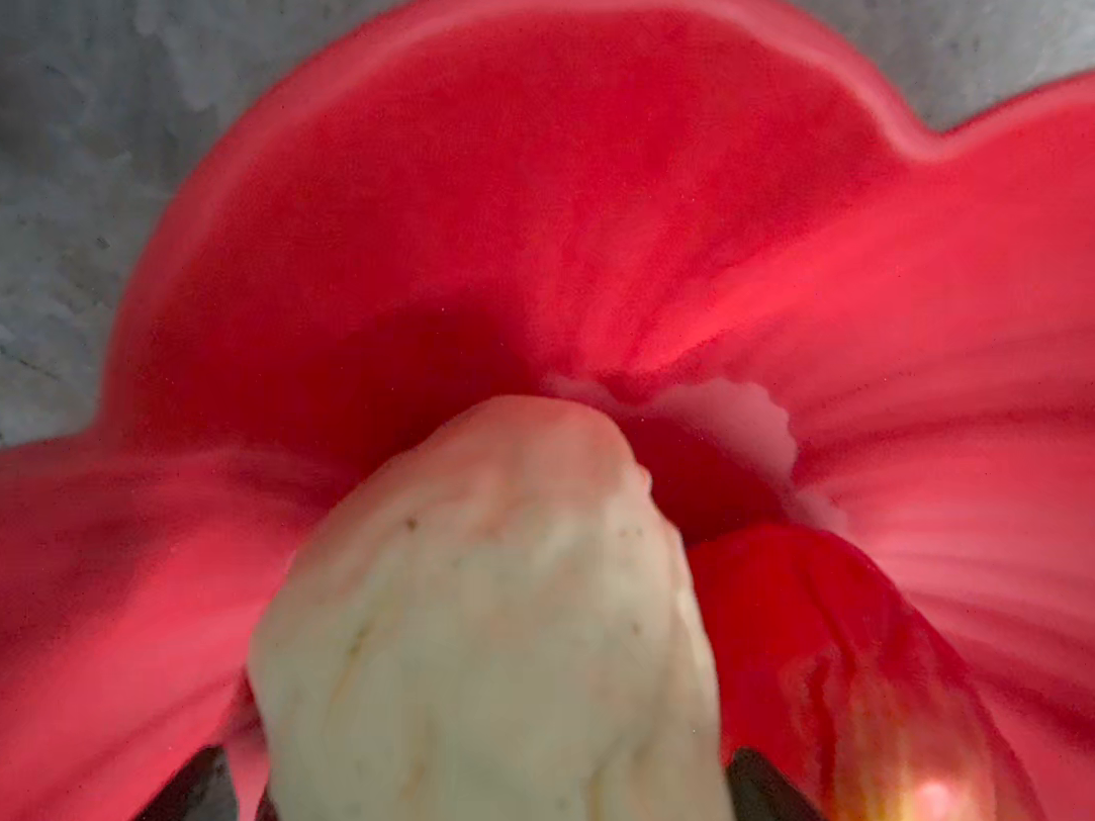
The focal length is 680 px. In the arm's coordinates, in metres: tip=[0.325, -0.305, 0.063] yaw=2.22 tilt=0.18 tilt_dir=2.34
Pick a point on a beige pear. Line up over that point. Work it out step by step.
Beige pear: at (495, 659)
Where the gripper would land: (433, 528)
Gap right in the picture ≈ 0.001 m
Gap up in the picture ≈ 0.028 m, after correcting for the viewing angle (in raw pixels, the point is below the landing spot)
Picture right, in the arm's axes = (cos(yaw), sin(yaw)) = (cos(2.22), sin(2.22)) = (-0.605, 0.797)
Picture up, in the arm's axes = (-sin(yaw), cos(yaw)) = (-0.797, -0.605)
Move = gap right · picture right + gap up · picture up = 0.001 · (-0.605, 0.797) + 0.028 · (-0.797, -0.605) = (-0.023, -0.016) m
Goal = tip + move = (0.325, -0.305) + (-0.023, -0.016) = (0.302, -0.321) m
Distance to move = √((-0.023)² + (-0.016)²) = 0.028 m
Lined up already (within 0.02 m)? 0.028 ≥ 0.02, so no
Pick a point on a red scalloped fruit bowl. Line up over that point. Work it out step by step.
Red scalloped fruit bowl: at (569, 186)
Where the gripper would land: (433, 528)
Gap right in the picture ≈ 0.015 m
Gap up in the picture ≈ 0.071 m
Picture right, in the arm's axes = (cos(yaw), sin(yaw)) = (cos(2.22), sin(2.22)) = (-0.605, 0.797)
Picture up, in the arm's axes = (-sin(yaw), cos(yaw)) = (-0.797, -0.605)
Move = gap right · picture right + gap up · picture up = 0.015 · (-0.605, 0.797) + 0.071 · (-0.797, -0.605) = (-0.066, -0.031) m
Goal = tip + move = (0.325, -0.305) + (-0.066, -0.031) = (0.259, -0.336) m
Distance to move = √((-0.066)² + (-0.031)²) = 0.073 m
Lined up already (within 0.02 m)? 0.073 ≥ 0.02, so no
